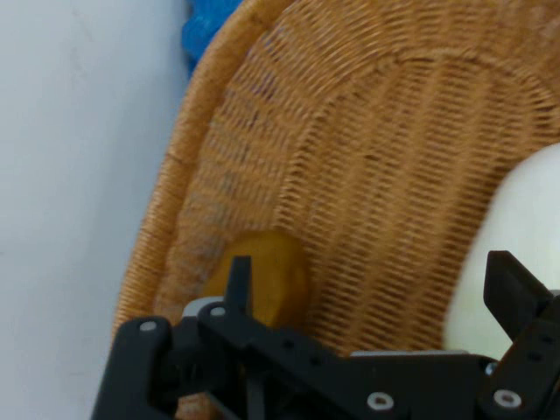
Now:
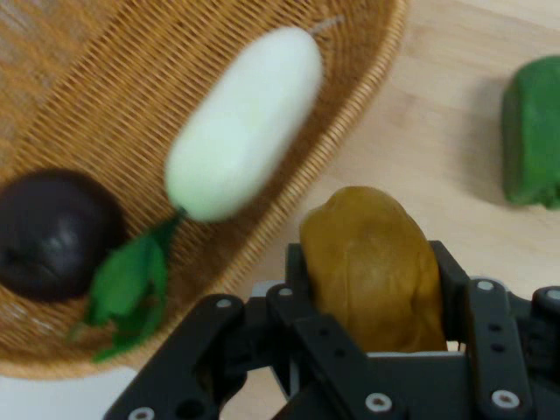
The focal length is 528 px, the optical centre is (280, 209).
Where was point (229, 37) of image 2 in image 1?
[442, 159]
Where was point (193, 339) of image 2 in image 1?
on the gripper
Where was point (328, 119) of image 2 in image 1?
out of view
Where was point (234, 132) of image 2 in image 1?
hidden
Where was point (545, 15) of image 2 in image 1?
out of view
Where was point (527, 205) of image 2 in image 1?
out of view
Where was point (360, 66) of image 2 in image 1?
out of view
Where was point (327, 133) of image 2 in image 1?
out of view
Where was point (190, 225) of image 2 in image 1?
hidden
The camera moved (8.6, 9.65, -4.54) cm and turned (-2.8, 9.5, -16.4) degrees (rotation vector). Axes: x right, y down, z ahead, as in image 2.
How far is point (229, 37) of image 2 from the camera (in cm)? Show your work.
In image 1: (442, 159)
Lens distortion: small
Corrected for the turn = (442, 159) rotated by (2.8, -9.5, 16.4) degrees = (362, 170)
Shift in x = 362 - 229 = 133 px
Pixels from centre = 362 - 280 = 82 px
Depth = (focal length · move right - pixels from centre · move ahead) / shift = (528 · 8.6 - 82 · (-4.54)) / 133 = (4540.8 - (-372.28)) / 133 = 4913.08 / 133 = 36.9 cm
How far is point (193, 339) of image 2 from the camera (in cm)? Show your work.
In image 1: it moves with the camera, so can't triangulate
Depth ≈ 12.4 cm
